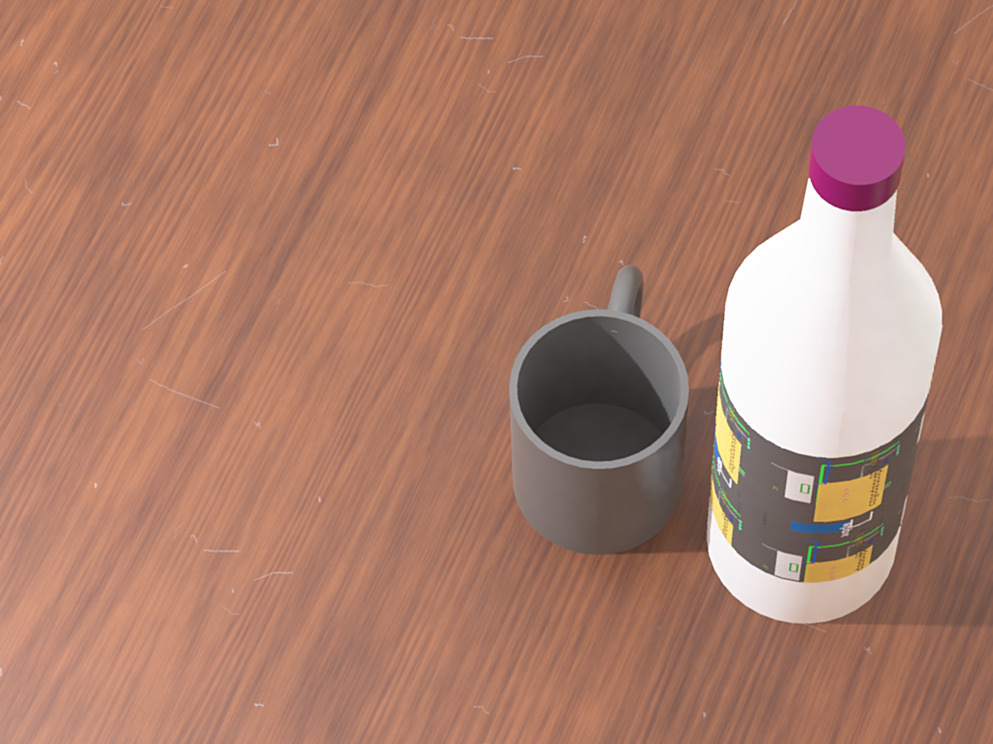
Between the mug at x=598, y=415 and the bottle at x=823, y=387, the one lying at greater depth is the mug.
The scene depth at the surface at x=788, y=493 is one hundred twenty-one centimetres.
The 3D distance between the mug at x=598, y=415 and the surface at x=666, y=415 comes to four centimetres.
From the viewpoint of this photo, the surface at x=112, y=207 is one hundred forty-one centimetres away.
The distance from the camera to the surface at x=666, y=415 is one hundred thirty-three centimetres.
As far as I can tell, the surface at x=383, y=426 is one hundred thirty-six centimetres from the camera.
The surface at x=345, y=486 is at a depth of one hundred thirty-four centimetres.
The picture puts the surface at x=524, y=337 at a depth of one hundred thirty-seven centimetres.
